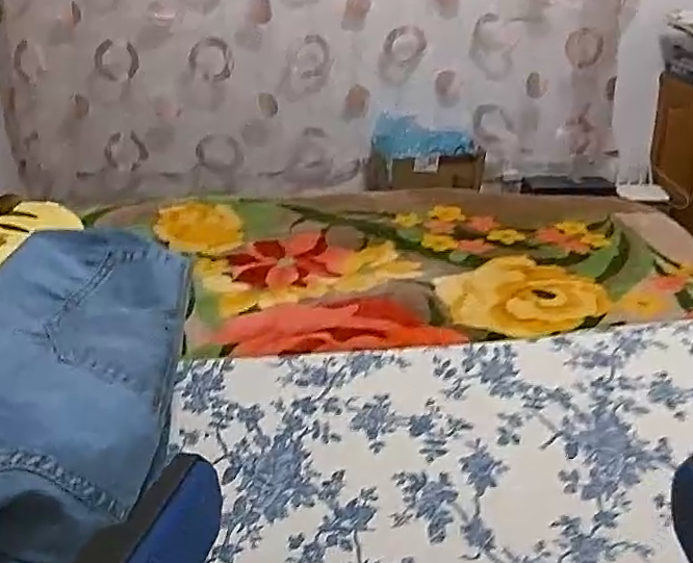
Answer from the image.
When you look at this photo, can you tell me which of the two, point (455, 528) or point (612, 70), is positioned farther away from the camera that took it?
point (612, 70)
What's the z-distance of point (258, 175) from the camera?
around 2.15 m
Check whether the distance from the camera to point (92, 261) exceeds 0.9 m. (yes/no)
no
